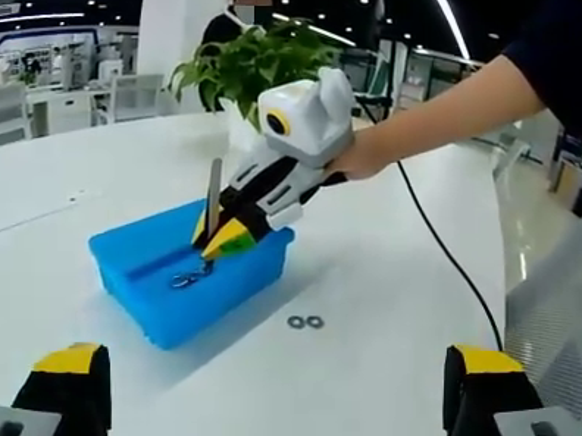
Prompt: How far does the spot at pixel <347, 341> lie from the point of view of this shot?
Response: Depth: 250 millimeters.

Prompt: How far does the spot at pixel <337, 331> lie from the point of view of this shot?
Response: Depth: 261 millimeters.

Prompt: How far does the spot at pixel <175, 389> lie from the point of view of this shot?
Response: Depth: 183 millimeters.

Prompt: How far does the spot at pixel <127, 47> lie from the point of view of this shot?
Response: Depth: 4522 millimeters.

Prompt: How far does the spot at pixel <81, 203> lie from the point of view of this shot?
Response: Depth: 402 millimeters.

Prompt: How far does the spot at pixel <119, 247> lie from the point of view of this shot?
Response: Depth: 267 millimeters.

